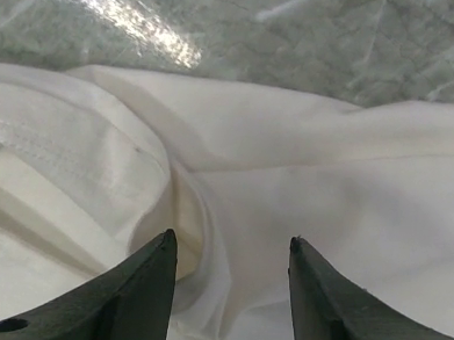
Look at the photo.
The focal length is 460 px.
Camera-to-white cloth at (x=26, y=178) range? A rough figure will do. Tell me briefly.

Depth: 0.18 meters.

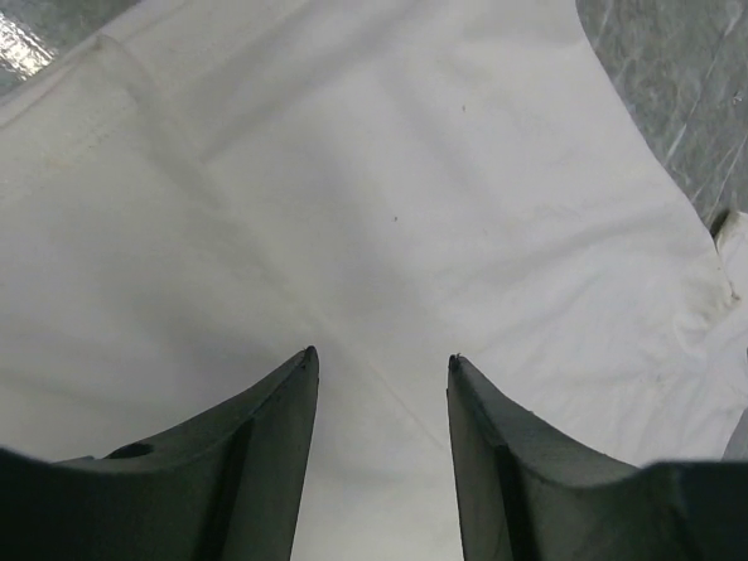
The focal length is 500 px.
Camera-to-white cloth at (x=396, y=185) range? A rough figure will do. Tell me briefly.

Depth: 0.23 meters.

